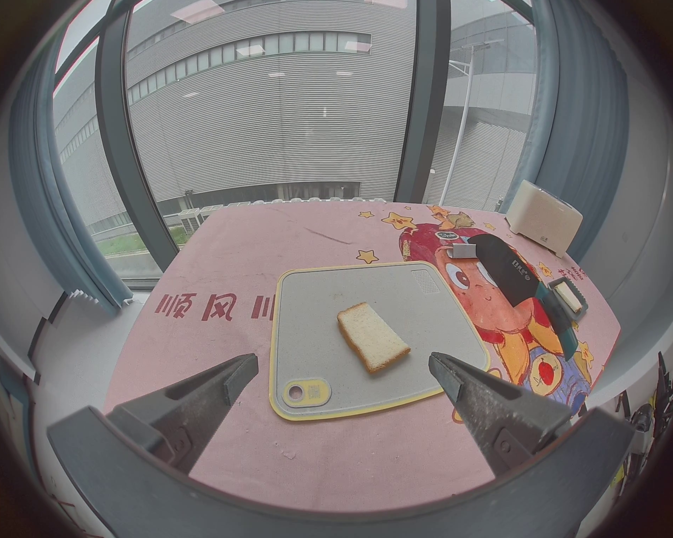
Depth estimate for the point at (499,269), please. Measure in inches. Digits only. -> 10.5
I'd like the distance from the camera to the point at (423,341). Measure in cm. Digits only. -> 20.1
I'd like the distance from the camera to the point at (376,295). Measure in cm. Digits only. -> 25.2
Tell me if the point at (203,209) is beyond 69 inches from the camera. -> No.
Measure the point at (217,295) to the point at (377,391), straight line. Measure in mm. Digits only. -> 247
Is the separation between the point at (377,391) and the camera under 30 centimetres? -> Yes.
